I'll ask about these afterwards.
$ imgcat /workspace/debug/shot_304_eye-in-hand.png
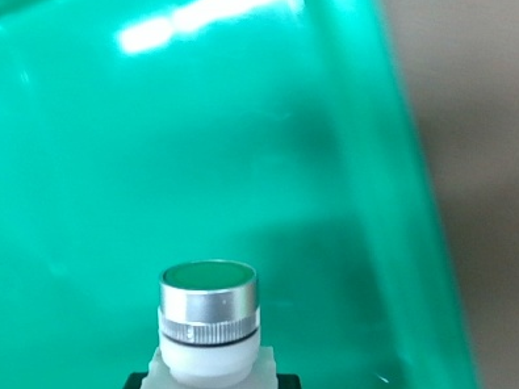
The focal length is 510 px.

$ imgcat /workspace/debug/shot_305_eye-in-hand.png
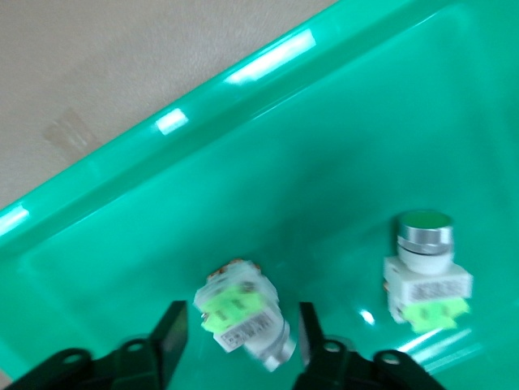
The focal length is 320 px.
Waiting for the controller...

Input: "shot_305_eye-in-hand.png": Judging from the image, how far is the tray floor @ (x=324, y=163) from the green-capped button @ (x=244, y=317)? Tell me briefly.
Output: Around 95 mm, point to point.
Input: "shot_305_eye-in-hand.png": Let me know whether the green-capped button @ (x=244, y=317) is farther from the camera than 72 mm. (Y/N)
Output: Y
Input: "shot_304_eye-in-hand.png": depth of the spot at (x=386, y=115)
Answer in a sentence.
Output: It's 175 mm away.
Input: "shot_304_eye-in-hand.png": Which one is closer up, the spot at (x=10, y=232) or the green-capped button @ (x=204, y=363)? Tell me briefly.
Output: Should be the green-capped button @ (x=204, y=363).
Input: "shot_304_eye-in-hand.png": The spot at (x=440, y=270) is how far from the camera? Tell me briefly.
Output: About 190 mm from the camera.
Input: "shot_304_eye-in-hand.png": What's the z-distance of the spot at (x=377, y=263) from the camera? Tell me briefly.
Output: Looks like 216 mm.
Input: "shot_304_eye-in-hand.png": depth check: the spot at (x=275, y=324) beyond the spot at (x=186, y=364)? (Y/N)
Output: Y
